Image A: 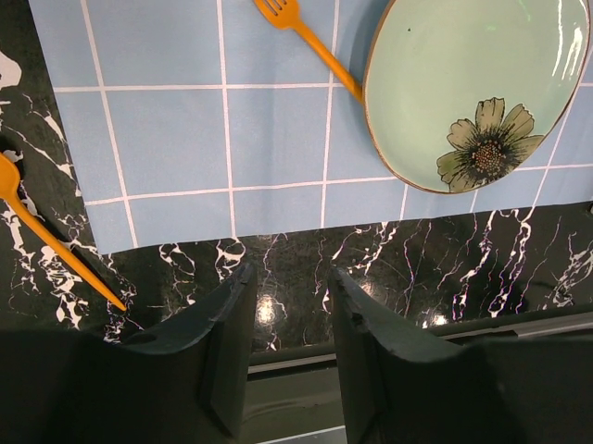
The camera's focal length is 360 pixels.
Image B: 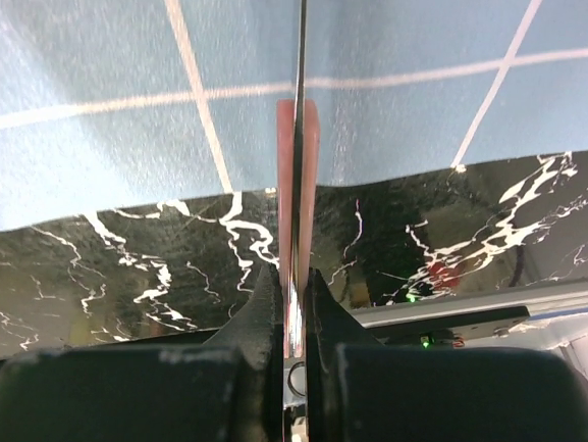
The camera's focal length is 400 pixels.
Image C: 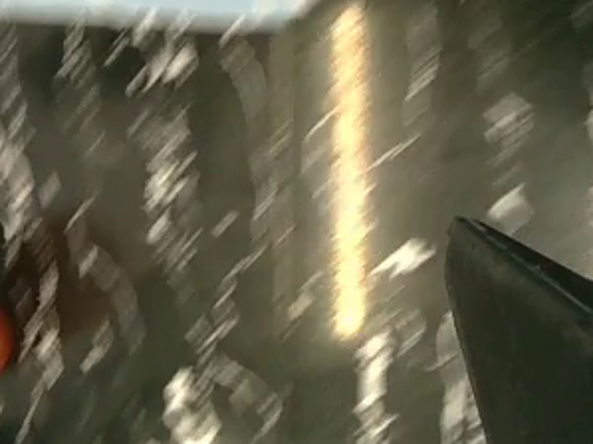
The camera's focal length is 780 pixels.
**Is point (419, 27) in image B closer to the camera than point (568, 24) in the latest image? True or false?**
True.

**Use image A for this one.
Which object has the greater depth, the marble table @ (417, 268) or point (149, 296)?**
The marble table @ (417, 268).

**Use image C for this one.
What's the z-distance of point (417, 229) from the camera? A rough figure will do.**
31 cm.

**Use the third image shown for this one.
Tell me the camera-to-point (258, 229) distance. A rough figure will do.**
34 cm.

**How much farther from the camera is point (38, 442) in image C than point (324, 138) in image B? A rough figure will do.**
34 cm.

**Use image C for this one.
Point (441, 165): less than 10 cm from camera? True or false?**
False.

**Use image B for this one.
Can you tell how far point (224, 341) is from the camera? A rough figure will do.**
8 cm.

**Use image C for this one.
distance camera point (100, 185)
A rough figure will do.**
37 cm.

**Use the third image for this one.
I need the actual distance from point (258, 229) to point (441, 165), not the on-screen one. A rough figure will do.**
9 cm.

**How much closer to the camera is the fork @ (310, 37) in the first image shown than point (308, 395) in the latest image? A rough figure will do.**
11 cm.

